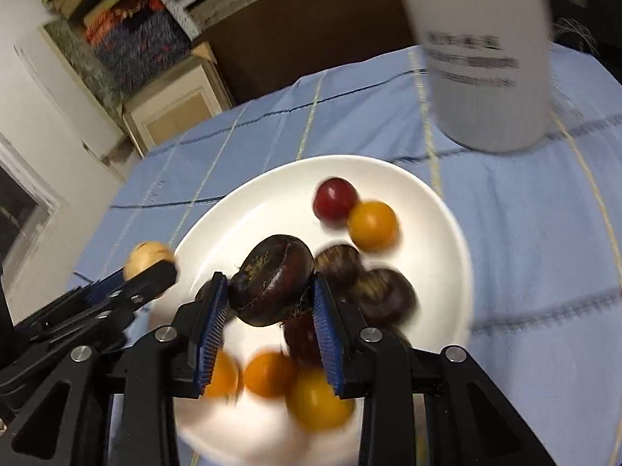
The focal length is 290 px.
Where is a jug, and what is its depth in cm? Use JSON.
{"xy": [475, 19], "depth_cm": 13.0}
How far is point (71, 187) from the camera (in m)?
1.161
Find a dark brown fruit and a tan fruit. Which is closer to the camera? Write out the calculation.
Dark brown fruit: at (273, 286), depth ≈ 11.3 cm
Tan fruit: at (147, 256), depth ≈ 18.9 cm
Depths: 11.3 < 18.9
Closer to the camera: dark brown fruit
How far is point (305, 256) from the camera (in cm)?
12.3
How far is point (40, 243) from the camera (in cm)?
101.6
